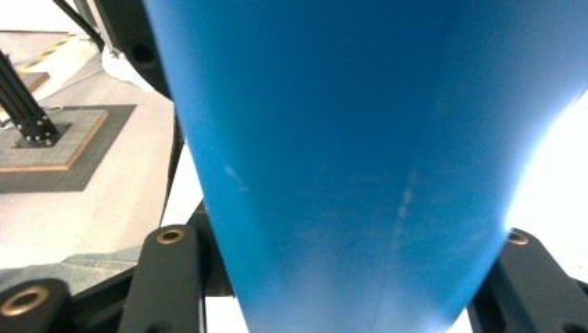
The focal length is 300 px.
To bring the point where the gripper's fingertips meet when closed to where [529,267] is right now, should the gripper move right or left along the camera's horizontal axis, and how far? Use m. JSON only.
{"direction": "right", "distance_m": 0.043}

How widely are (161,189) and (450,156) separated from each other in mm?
1251

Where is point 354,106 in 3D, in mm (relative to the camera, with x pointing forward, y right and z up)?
(39, 8, 8)

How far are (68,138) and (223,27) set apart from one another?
1679 millimetres

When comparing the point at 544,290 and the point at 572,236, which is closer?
the point at 544,290

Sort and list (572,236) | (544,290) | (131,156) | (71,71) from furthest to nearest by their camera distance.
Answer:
(71,71)
(131,156)
(572,236)
(544,290)

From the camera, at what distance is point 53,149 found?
4.297 feet

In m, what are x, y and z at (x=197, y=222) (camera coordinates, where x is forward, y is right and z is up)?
(0.086, -0.028, -0.016)

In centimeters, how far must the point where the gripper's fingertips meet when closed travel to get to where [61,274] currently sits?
34.1

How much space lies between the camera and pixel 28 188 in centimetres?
117.6

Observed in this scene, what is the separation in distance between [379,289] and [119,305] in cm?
5.8

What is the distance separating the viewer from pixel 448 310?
0.228 ft

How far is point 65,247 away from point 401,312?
1.220 m

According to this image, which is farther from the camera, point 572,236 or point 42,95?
point 42,95

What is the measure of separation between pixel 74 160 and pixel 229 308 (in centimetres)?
142.3

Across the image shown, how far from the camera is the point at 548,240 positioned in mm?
219

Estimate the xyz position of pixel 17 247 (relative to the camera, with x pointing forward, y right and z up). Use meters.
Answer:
(0.983, -0.905, -0.267)

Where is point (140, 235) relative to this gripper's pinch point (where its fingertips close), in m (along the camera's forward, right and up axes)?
(0.906, -0.527, -0.228)

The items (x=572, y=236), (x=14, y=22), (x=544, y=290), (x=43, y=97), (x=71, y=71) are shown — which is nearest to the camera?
(x=544, y=290)

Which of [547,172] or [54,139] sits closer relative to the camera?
[547,172]

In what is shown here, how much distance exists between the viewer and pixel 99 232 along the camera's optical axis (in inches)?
40.33

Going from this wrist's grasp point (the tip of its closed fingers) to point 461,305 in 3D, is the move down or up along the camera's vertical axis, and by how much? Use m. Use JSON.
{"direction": "down", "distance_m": 0.026}

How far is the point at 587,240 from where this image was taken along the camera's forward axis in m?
0.219

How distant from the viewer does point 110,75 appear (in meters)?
1.861

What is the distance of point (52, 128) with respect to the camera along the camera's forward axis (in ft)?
4.439

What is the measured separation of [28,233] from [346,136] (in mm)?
1359

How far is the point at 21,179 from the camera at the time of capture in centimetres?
120.9
